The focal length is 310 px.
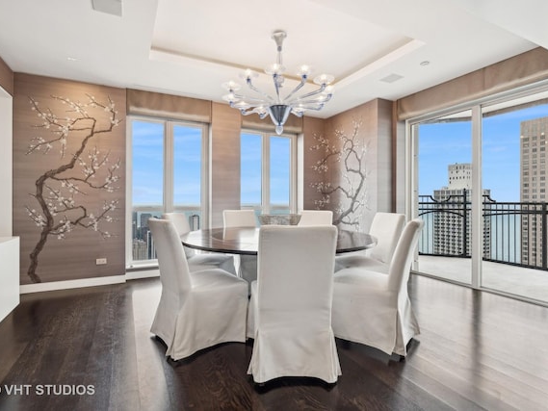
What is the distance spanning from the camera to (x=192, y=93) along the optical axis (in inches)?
174

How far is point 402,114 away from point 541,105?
158 centimetres

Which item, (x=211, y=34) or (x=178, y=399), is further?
(x=211, y=34)

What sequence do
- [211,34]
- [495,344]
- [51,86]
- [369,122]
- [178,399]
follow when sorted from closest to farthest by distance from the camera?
[178,399] < [495,344] < [211,34] < [51,86] < [369,122]

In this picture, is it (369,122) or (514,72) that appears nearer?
(514,72)

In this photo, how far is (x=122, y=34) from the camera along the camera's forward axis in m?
2.77

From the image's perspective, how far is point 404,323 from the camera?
2.34 metres

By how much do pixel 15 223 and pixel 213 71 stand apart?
2910 millimetres

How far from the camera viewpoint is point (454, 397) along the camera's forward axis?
1.73 meters

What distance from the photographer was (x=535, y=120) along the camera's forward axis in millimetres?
3589

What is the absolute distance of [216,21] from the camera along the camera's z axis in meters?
2.86

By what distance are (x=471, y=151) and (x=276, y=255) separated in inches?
135

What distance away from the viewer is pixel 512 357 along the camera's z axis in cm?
217

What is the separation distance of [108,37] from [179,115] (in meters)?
1.76

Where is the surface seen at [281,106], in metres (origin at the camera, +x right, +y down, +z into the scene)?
(0.07, -1.00, 3.14)

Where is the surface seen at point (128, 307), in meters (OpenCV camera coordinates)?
(-1.49, 1.05, 3.15)

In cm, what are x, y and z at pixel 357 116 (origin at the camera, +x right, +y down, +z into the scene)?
(134, -142, 504)

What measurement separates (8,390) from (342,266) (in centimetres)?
257

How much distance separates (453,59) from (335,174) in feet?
8.32

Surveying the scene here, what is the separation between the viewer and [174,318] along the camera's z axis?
220 centimetres

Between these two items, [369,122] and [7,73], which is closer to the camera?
[7,73]

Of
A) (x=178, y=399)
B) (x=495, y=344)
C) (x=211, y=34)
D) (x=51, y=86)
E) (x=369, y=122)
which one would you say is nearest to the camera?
(x=178, y=399)

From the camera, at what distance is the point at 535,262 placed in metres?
4.40
